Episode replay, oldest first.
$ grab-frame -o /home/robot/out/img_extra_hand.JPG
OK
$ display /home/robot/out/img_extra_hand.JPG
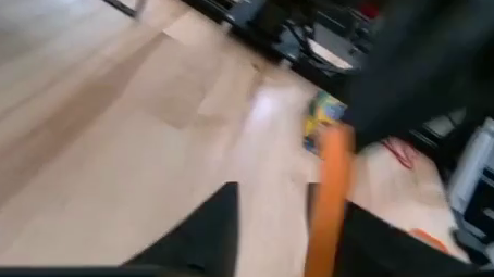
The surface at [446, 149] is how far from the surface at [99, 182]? 55cm
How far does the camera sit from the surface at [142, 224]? 25cm
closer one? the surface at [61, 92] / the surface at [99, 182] the surface at [99, 182]
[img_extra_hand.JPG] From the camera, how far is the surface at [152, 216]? 26cm
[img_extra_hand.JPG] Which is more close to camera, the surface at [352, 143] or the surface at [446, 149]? the surface at [352, 143]
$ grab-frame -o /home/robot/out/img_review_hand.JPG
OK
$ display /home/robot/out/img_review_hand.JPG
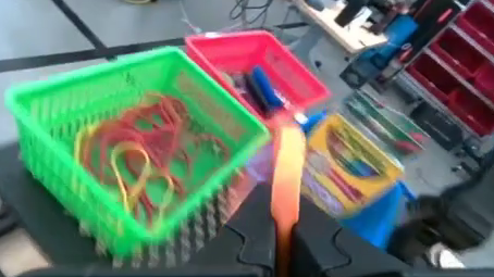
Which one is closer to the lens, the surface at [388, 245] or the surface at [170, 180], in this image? the surface at [170, 180]
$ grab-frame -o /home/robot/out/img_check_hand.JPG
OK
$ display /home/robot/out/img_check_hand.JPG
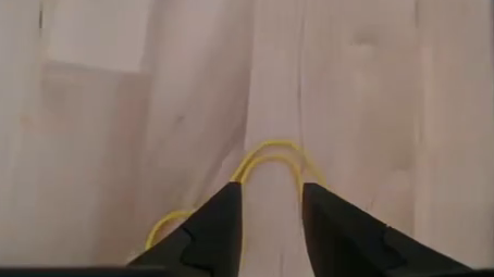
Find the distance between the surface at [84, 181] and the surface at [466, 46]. 22cm
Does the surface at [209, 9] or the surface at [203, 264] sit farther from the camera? the surface at [209, 9]
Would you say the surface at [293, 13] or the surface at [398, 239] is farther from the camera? the surface at [293, 13]
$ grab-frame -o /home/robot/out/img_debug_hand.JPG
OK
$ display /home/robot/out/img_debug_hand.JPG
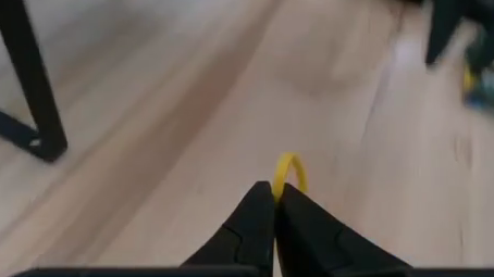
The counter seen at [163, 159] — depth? 23cm
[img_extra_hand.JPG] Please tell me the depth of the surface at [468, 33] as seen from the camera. 9cm
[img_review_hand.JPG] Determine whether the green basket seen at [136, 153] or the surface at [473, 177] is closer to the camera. the green basket seen at [136, 153]
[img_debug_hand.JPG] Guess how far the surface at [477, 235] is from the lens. 25cm
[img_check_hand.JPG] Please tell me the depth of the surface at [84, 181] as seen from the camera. 15cm
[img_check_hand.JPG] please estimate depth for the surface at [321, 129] 17cm
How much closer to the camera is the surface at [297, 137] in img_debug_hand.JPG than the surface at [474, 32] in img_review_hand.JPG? 319cm
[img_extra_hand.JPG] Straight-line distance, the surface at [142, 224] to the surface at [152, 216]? 1cm
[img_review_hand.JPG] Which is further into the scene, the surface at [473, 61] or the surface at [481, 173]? the surface at [473, 61]
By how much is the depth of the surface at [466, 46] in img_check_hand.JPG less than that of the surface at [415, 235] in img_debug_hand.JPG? 3cm
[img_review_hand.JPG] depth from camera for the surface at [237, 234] 7cm
